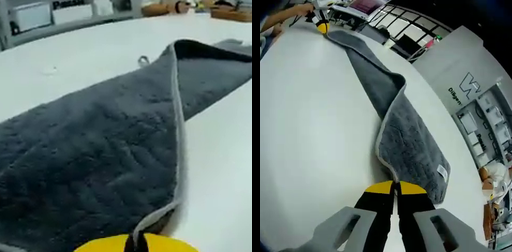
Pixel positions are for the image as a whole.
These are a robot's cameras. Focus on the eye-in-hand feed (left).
Which has more distance from the camera: the towel located at <77, 156> or point <177, 117>?
Point <177, 117>, I'd say.
Is point <80, 117> farther from the camera than point <68, 157>, or is it the other way around?
The farther one is point <80, 117>.
Which one is farther, camera-wise: point <108, 3> or point <151, 209>?
That would be point <108, 3>.
Check which of point <65, 14> and point <237, 153> is farther from the camera.
That's point <65, 14>.
Measure point <151, 209> to point <237, 153>, straight line.
They're about 10.0 cm apart.
